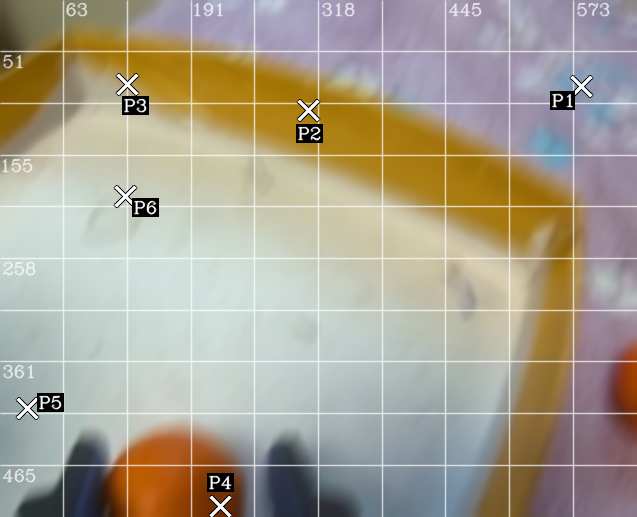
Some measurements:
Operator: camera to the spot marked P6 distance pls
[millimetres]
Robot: Somewhere near 189 mm.
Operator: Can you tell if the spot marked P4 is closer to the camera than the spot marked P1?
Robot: Yes.
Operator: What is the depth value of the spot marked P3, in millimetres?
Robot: Roughly 209 mm.
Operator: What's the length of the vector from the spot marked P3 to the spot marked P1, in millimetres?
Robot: Estimated: 275 mm.
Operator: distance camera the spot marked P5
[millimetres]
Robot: Close to 131 mm.
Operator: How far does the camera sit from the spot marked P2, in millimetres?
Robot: Its depth is about 186 mm.
